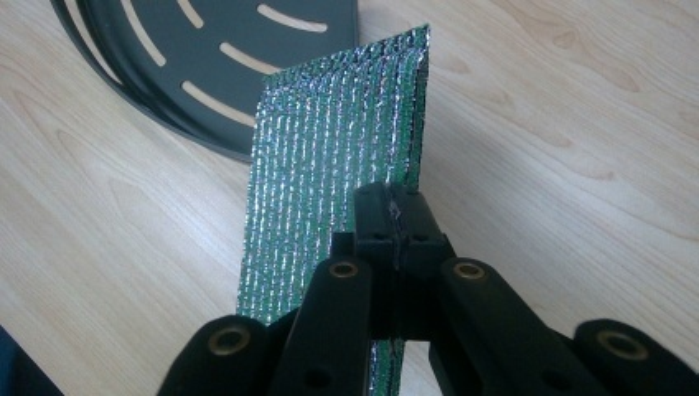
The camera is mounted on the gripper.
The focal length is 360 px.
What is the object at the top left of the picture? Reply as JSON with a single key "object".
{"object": "dark tray with slots and a curved edge"}
From the camera's point of view, is pixel <612, 223> more than 0.1 m away?
yes
What margin of depth does the tray at <205, 50> have over the spot at <338, 155>? Answer in m.
0.118
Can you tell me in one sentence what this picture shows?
A black gripper holds a shiny silvery-green ribbed item above a pale wood-grain surface, with a dark slotted tray lying nearby.
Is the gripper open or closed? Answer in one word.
Closed
